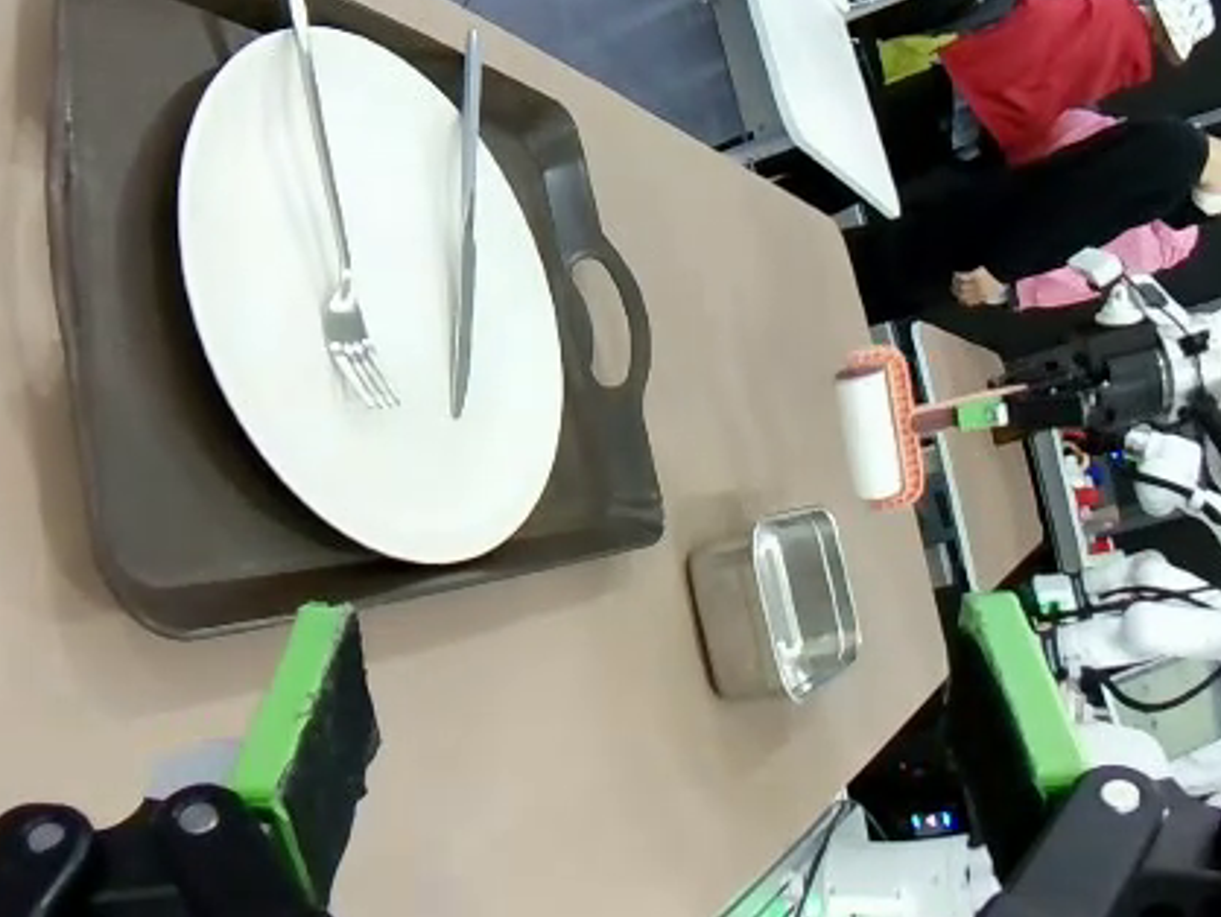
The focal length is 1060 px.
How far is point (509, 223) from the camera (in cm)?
58.3
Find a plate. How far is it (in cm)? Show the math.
Position in the image: (372, 302)
Opposite edges: (246, 48), (495, 547)
Span in pixels = √((495 − 246)² + (547 − 48)²) = 558 px
Physical span ≈ 25.1 cm
Distance from the camera = focal length × physical span / span in pixels = 1060 × 25.1 / 558 = 47.7 cm
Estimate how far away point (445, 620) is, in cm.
47.2
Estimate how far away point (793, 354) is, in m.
1.012
